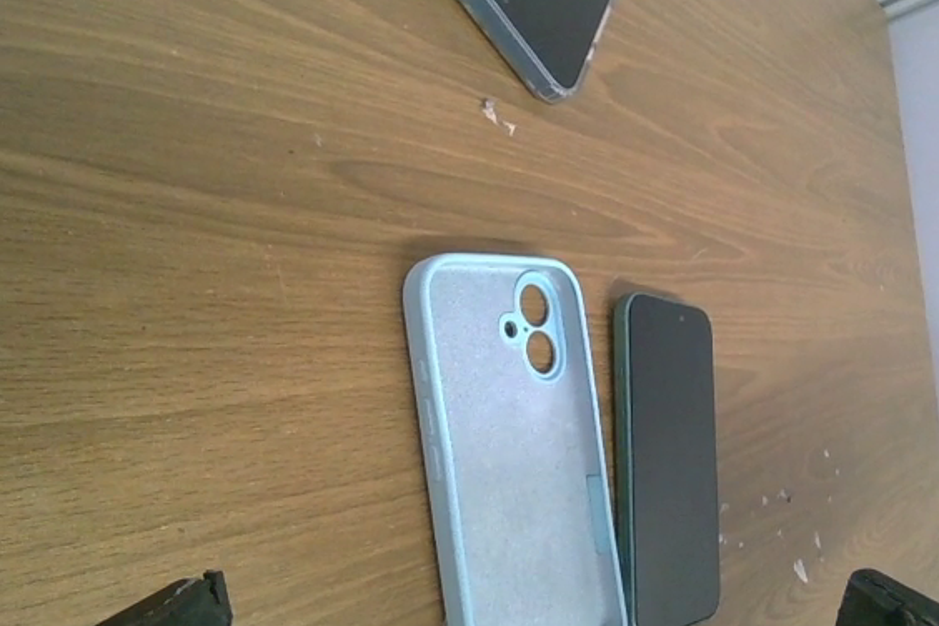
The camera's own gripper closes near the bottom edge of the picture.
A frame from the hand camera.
How far would the fingers have to move in a straight line to touch the phone case at (513, 442)? No need to be exact. Don't use digits.

thirteen centimetres

Give me the side offset to the dark-rimmed phone at (665, 358), measured from the fingertips. No need to be exact. Don't use digits.

right: six centimetres

How far forward, along the gripper's axis, is the dark-rimmed phone at (665, 358) from the tips of the jaws? No need to be exact. Don't use digits.

twenty centimetres

